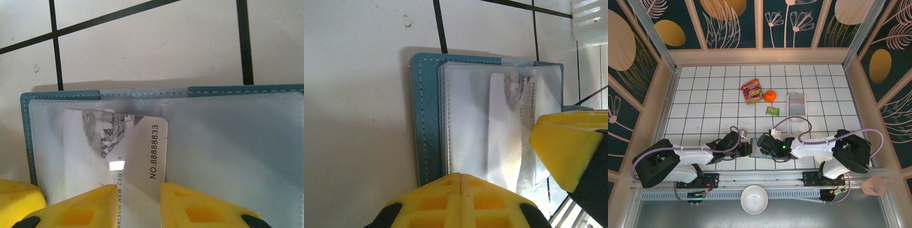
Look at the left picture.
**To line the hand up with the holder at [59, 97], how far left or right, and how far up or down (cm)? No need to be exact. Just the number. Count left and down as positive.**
+5, -3

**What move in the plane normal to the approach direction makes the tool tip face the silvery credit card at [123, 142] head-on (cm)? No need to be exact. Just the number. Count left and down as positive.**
+1, -2

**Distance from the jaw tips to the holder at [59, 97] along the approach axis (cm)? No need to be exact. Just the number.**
5

